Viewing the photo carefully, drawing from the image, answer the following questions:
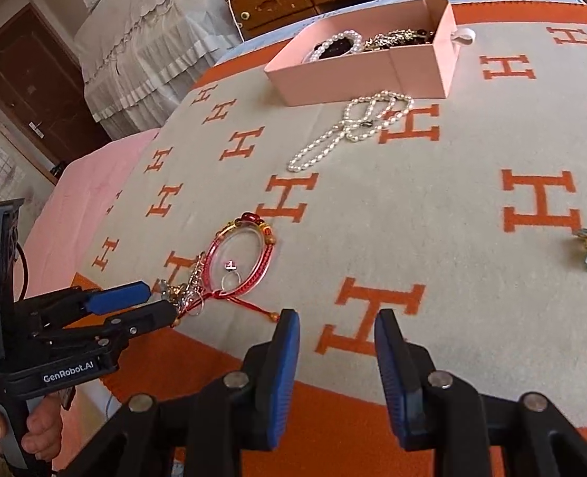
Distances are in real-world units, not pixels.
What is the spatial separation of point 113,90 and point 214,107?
173.9cm

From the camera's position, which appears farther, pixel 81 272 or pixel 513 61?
pixel 81 272

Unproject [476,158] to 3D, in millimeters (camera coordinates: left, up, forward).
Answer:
(-113, 51, 174)

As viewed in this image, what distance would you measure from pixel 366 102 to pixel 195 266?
0.199m

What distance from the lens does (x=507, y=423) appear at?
0.058 meters

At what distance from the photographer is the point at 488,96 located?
195 millimetres

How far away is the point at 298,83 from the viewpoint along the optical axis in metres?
0.280

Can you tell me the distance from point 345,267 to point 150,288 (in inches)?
7.13

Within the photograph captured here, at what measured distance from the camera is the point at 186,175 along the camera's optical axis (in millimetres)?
343

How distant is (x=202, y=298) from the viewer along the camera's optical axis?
22.4 cm

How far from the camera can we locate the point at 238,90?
1.373ft

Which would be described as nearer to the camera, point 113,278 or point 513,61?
point 513,61

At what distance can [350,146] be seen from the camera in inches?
9.26

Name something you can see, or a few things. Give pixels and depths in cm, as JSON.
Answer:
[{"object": "pink box", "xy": [367, 76], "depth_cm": 23.6}]

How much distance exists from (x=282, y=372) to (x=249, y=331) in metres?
0.107

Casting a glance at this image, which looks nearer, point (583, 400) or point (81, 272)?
point (583, 400)

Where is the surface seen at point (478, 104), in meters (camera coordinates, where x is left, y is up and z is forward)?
(-0.134, 0.100, 0.195)

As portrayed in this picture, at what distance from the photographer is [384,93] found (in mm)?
241
